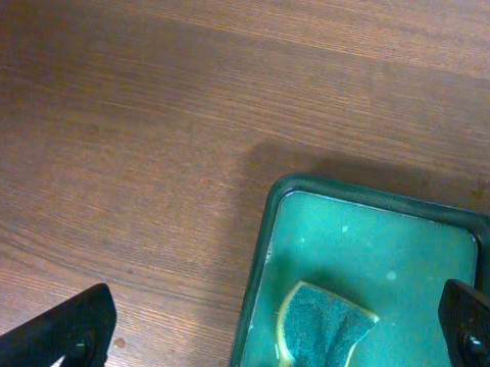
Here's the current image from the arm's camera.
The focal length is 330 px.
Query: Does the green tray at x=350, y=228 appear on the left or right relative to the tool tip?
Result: right
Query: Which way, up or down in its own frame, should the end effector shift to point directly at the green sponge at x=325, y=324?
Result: down
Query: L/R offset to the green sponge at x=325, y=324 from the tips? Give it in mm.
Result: right by 34 millimeters
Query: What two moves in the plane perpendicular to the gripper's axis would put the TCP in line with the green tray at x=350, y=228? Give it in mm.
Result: right by 62 millimeters / down by 91 millimeters
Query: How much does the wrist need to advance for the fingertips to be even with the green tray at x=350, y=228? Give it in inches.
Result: ~6.8 inches
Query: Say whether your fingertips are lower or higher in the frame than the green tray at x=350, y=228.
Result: lower
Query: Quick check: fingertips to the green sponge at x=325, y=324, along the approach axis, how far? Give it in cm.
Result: ~10.5 centimeters
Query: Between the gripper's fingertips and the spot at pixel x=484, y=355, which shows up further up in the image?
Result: the gripper's fingertips
